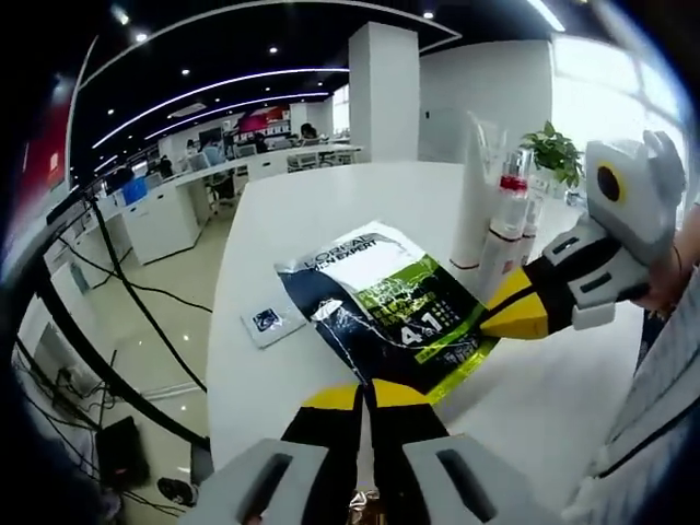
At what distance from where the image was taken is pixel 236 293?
0.244 metres

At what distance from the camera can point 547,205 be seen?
605 millimetres

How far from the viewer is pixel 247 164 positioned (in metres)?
1.820

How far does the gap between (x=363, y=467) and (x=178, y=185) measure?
8.443 ft

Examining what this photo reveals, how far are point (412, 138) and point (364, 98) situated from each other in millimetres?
777

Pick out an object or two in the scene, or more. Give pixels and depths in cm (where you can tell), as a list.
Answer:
- red-banded bottle (508, 219): 16.9 cm
- small card (268, 322): 21.0 cm
- potted plant (552, 153)
- white table (317, 208): 46.8 cm

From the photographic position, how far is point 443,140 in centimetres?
279.5

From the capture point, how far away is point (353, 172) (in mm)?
810

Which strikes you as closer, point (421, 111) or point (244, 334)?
point (244, 334)

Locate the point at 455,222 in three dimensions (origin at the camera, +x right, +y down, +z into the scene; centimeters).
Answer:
(17.7, -10.1, 39.9)

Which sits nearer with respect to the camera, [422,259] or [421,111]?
[422,259]

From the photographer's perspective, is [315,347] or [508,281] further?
[315,347]

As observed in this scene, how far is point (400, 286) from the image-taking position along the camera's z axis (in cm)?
16.1

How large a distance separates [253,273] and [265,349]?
4.88 inches

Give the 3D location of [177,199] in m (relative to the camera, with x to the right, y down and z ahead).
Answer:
(-1.777, -0.747, 1.622)

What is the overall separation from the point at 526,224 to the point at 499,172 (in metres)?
0.058

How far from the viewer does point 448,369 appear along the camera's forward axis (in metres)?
0.124

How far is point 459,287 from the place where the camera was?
0.160m
